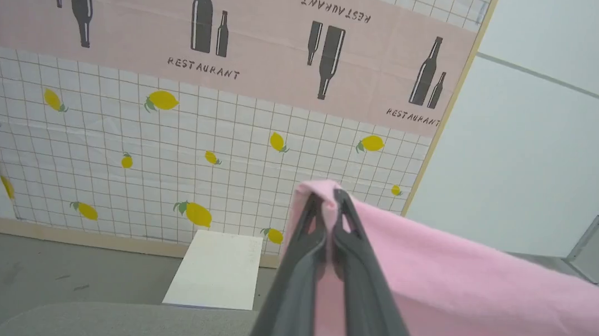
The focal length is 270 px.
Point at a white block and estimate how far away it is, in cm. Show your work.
Pixel: (214, 272)
Edges: (179, 266), (256, 276)
Size in the image = sqrt((256 - 179)^2 + (276 - 266)^2) = 78 px
True size: about 22.1 cm
Depth = focal length * true size / size in the image = 270 * 22.1 / 78 = 76.5 cm
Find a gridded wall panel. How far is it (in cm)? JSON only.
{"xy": [131, 133], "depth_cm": 73.9}
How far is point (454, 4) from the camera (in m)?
0.679
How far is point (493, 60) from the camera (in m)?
0.915
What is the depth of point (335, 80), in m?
0.732
